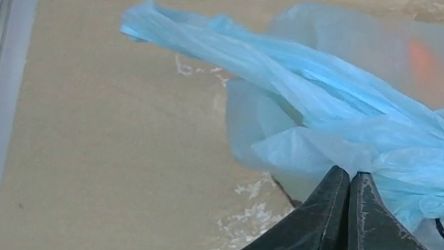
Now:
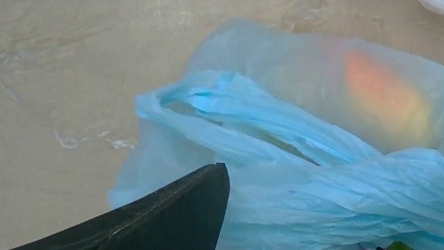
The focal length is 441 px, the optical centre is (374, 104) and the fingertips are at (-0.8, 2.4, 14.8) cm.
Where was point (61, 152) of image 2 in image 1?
[177, 76]
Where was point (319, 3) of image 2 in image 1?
out of view
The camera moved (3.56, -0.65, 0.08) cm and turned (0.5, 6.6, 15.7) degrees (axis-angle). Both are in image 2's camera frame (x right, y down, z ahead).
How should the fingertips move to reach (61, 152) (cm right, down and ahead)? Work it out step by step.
Match in image 1: (177, 76)
Lens distortion: small
With the camera's turn undone = (177, 76) rotated by (-0.5, -6.6, -15.7) degrees = (113, 143)
Disparity in x = 113 - 61 = 52 px
Pixels from centre = 113 - 374 = -261 px
Depth = (focal length · move right - pixels from centre · move ahead) / disparity = (441 · 3.56 - (-261) · 0.08) / 52 = (1569.96 - (-20.88)) / 52 = 1590.84 / 52 = 30.6 cm
Right of the camera ≈ -22.0 cm
Down from the camera ≈ 3.4 cm
From the fingertips = (right, down, depth) - fingertips = (-22.0, 3.4, 30.6) - (-0.8, 2.4, 14.8) = (-21.2, 1.0, 15.8) cm
Between the fingers? no
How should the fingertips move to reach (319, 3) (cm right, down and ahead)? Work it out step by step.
Match in image 1: out of view, so can't triangulate
Depth ≈ 34.1 cm
Right of the camera = (x - centre x) · depth / focal length = (319 - 374) · 34.1 / 441 = -4.3 cm
Down from the camera = (y - centre y) · depth / focal length = (3 - 104) · 34.1 / 441 = -7.8 cm
From the fingertips = (right, down, depth) - fingertips = (-4.3, -7.8, 34.1) - (-0.8, 2.4, 14.8) = (-3.5, -10.2, 19.3) cm
Between the fingers? no
